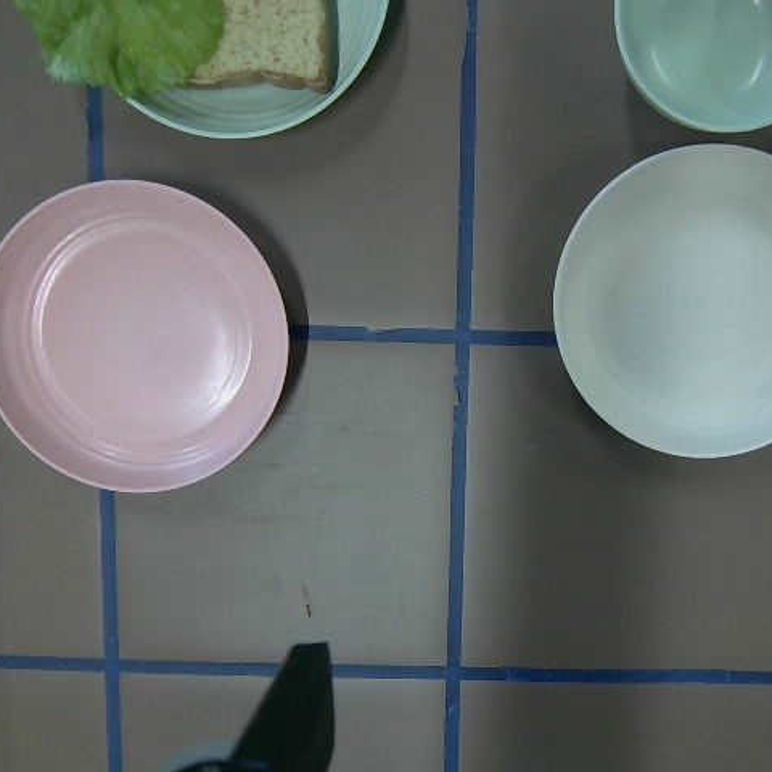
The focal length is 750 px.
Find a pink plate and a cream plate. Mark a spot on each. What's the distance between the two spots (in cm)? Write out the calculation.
Pink plate: pixel (132, 335), depth ~ 50.0 cm
Cream plate: pixel (711, 301), depth ~ 49.9 cm
Offset across the image ~ 38.8 cm
Depth offset = 50.0 - 49.9 = 0.1 cm
Straight-line distance = sqrt(offset across the image**2 + depth offset**2) = sqrt(38.8**2 + 0.1**2) = 38.8 cm
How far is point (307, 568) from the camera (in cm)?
52.3
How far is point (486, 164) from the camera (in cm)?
49.2
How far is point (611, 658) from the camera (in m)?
0.533
